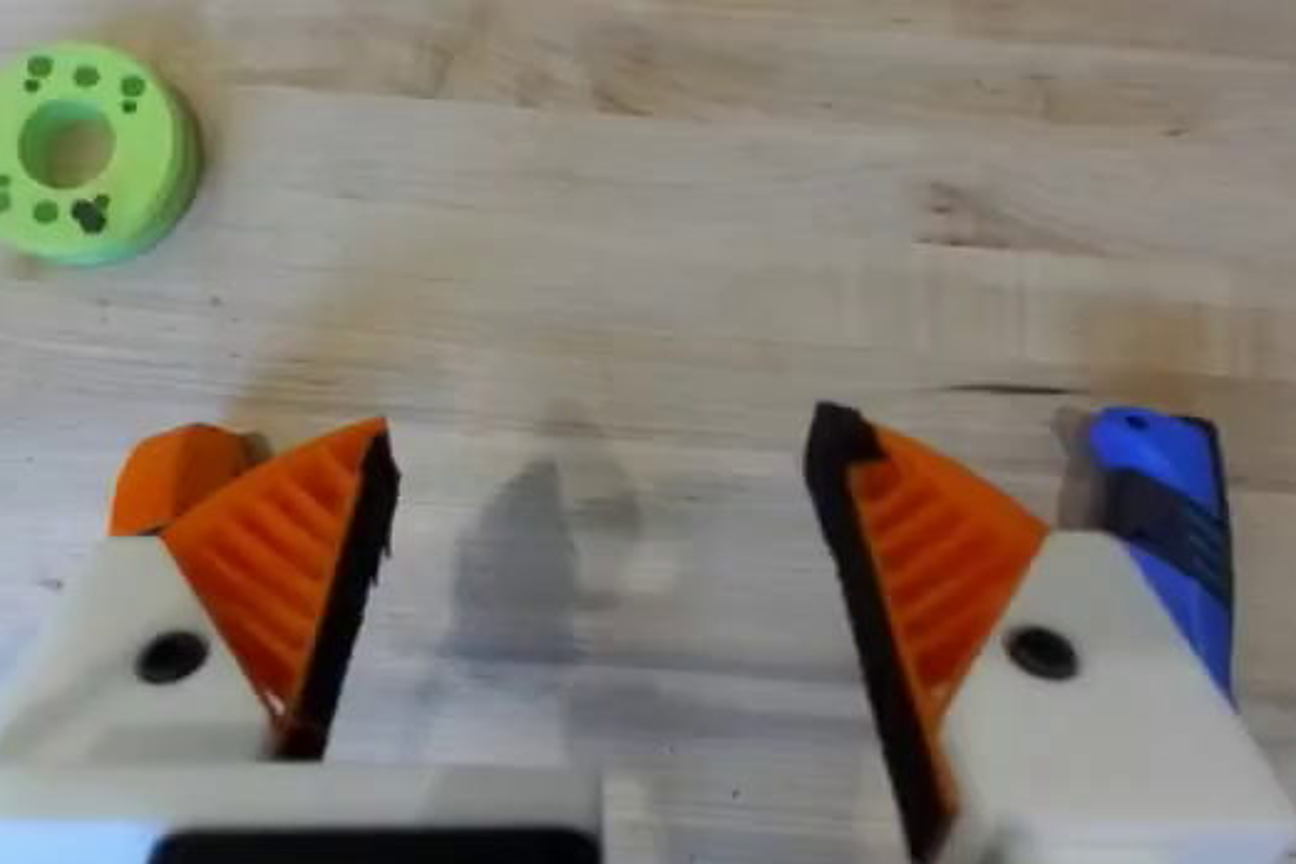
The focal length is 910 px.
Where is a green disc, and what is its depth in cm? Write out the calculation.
Location: (73, 98)
Edge pixels: (44, 258), (113, 50)
Apparent span = √((113 − 44)² + (258 − 50)²) = 219 px
Physical span ≈ 8.8 cm
Depth = focal length × physical span ÷ apparent span = 910 × 8.8 ÷ 219 = 36.6 cm
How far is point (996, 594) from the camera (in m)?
0.159
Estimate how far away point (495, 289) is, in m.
0.371
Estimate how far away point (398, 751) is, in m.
0.349
